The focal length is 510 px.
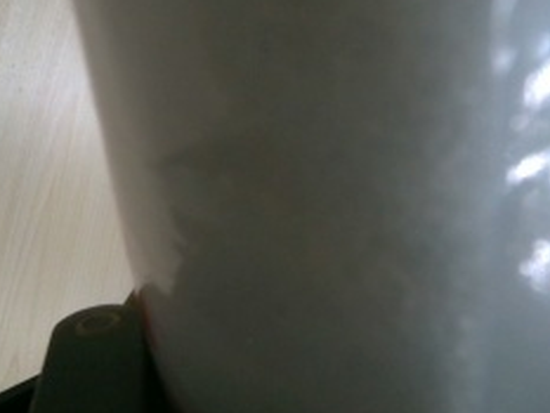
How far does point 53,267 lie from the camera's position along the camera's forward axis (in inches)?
12.08

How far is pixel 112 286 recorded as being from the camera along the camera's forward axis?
405mm

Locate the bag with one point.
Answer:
(378, 185)

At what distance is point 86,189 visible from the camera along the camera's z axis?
322 millimetres

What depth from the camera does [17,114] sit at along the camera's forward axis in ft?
0.779

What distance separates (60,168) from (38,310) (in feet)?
0.270

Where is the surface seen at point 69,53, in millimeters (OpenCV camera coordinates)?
(-104, -79, 267)

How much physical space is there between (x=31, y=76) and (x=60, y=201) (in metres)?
0.080

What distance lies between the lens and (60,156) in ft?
0.932

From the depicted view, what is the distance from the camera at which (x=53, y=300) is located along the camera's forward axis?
1.031ft

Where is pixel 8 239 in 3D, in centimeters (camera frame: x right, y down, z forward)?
(-12.7, 1.6, 25.5)

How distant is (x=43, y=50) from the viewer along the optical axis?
0.245m

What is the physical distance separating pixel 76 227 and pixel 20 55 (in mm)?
122

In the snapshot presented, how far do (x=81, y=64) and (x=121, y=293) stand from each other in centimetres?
20.9

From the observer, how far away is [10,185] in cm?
24.7
